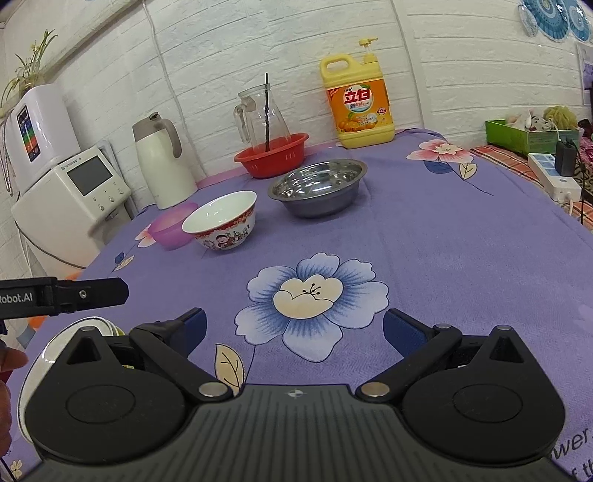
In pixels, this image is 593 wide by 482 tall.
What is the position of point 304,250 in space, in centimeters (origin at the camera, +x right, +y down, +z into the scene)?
(0.9, 1.0, 31.5)

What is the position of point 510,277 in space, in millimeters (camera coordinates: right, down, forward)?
(181, 31, 181)

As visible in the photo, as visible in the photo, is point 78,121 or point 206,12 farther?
point 78,121

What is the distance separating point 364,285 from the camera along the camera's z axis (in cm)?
23.9

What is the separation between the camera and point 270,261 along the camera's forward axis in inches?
12.48

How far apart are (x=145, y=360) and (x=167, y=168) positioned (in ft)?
2.25

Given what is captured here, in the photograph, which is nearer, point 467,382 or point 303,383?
point 467,382

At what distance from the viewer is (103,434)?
0.109ft

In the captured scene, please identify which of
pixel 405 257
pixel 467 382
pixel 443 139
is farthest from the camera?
pixel 443 139

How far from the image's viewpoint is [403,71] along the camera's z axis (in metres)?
0.61

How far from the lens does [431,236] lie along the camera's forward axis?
0.26 m

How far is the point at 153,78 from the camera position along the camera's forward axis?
628 mm

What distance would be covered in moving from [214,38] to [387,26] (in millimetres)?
468

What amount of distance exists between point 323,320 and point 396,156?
16.00 inches

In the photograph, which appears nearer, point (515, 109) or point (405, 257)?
point (405, 257)

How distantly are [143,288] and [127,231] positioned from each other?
373 mm

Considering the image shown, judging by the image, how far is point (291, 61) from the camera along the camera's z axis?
0.62 meters

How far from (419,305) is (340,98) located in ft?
1.76

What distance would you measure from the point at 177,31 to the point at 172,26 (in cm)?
2.5

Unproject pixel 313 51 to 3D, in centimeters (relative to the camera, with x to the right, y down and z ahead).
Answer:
(4.3, -49.8, 60.1)

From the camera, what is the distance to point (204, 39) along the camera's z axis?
57.8 cm

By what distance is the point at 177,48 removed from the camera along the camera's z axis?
58.5 cm

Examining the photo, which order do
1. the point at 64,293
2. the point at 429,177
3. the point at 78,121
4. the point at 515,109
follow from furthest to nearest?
the point at 78,121 → the point at 515,109 → the point at 429,177 → the point at 64,293
